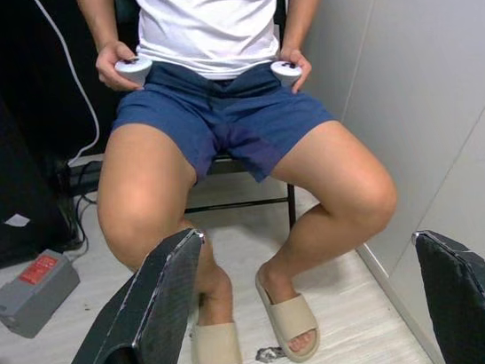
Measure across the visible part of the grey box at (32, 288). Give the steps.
Actual size ~ 11.6 cm
Endpoints: (18, 275), (55, 309)
Apparent size = sqrt((55 - 18)**2 + (309 - 275)**2) = 50 px
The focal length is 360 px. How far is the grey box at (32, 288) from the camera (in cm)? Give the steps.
Distance = focal length * actual size / apparent size = 360 * 11.6 / 50 = 83.5 cm
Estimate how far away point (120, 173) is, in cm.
53.0
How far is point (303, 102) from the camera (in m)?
0.736
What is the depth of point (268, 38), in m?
0.782
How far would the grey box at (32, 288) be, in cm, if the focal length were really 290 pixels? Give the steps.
Distance = focal length * actual size / apparent size = 290 * 11.6 / 50 = 67.3 cm
